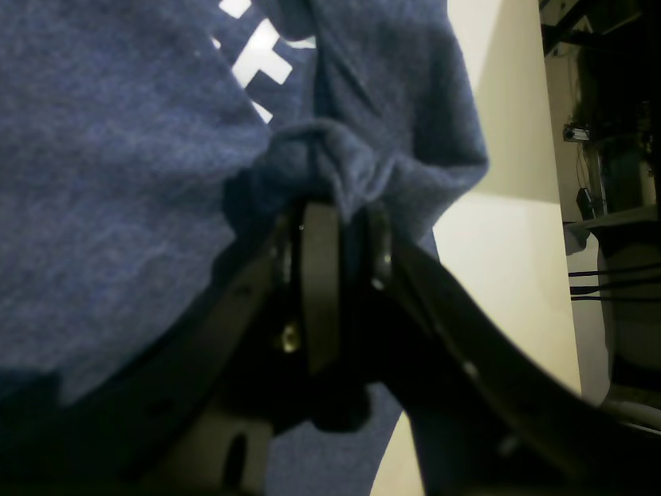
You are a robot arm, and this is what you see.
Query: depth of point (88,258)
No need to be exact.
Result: about 0.11 metres
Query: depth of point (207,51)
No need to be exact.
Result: about 0.13 metres
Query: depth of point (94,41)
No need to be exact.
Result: about 0.11 metres
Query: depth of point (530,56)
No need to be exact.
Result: about 0.30 metres
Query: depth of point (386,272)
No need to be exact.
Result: about 0.09 metres
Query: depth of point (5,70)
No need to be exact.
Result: about 0.10 metres
